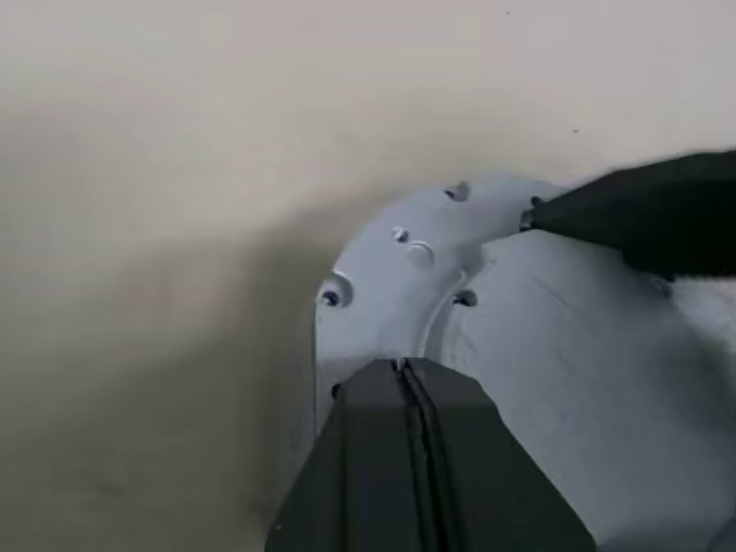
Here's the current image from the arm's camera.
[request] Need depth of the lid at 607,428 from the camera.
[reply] ~11.4 cm
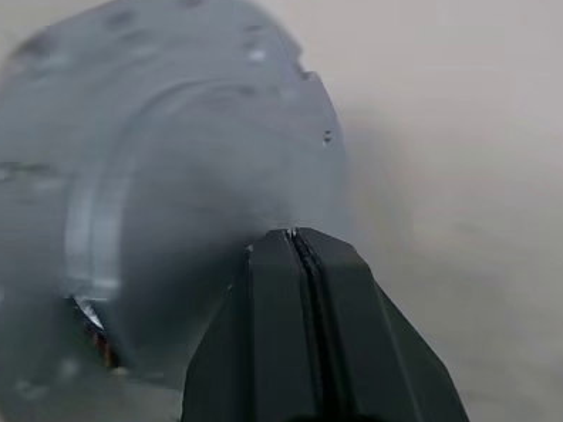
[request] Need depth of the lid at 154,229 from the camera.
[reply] ~8.7 cm
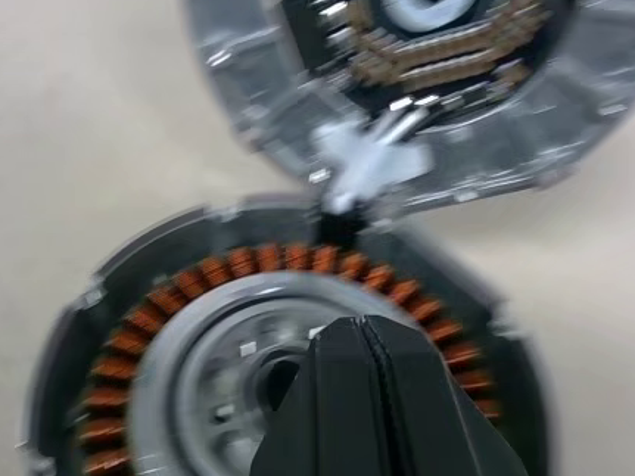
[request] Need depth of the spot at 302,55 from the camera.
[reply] ~12.3 cm
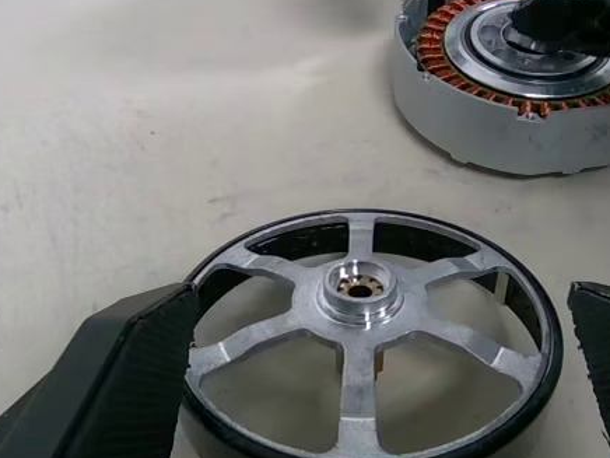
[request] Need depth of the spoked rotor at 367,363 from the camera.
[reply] ~10.7 cm
